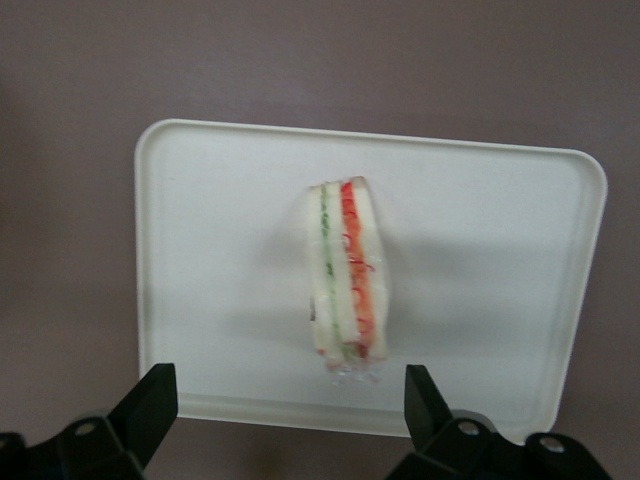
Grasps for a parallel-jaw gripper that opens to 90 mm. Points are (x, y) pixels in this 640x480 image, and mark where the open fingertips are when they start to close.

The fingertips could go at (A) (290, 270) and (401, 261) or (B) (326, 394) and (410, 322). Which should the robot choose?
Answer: A

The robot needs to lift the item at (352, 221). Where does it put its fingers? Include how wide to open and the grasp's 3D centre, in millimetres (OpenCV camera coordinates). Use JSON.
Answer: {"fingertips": [[296, 279], [396, 272]], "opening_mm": 76, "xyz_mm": [18, 24, 296]}

